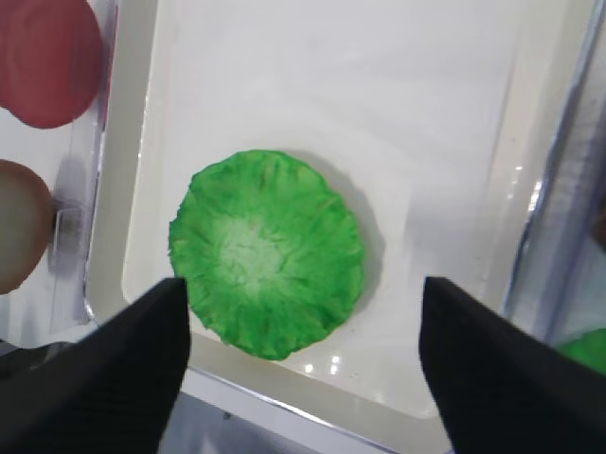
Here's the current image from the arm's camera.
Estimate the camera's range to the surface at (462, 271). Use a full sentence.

The estimated depth of the surface at (462, 271) from the camera is 24.8 centimeters.

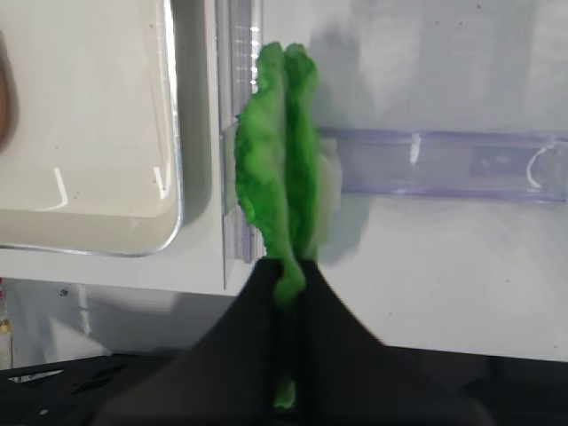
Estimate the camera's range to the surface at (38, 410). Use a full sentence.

The estimated depth of the surface at (38, 410) from the camera is 41.1 centimeters.

